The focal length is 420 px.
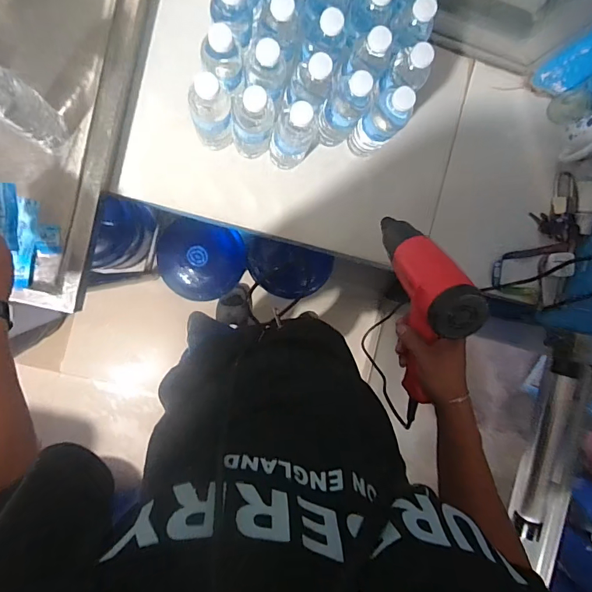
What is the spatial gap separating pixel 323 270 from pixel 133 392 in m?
0.919

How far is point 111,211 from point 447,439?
1.027 meters

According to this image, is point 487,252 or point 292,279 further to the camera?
point 292,279

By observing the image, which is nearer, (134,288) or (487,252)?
(487,252)

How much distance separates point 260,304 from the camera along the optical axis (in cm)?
165.9

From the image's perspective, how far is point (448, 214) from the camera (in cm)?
82.2

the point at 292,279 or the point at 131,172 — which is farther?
the point at 292,279

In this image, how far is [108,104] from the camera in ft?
2.200

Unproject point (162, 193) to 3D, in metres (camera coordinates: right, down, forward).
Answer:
(-0.235, -0.182, 0.737)

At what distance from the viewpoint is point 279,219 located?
78.3cm

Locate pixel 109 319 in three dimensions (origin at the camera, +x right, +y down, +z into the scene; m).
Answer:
(-0.710, 0.090, 1.592)

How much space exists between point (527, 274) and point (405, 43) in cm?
50.4

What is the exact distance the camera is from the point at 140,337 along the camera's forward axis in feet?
5.419

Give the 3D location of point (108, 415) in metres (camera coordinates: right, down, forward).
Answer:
(-0.718, 0.457, 1.594)

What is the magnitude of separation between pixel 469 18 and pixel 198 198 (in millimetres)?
589

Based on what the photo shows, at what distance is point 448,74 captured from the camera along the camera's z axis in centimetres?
79.5

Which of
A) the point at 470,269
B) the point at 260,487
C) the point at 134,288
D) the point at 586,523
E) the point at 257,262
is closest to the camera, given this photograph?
the point at 260,487

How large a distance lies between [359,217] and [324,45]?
30.0cm

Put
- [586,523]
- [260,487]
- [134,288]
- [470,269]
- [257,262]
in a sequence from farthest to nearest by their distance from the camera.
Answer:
[134,288]
[257,262]
[470,269]
[586,523]
[260,487]

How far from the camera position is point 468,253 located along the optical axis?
82.8 centimetres

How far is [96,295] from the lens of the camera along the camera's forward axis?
1556 mm

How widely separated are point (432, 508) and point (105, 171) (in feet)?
2.192

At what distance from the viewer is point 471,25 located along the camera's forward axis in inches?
30.00
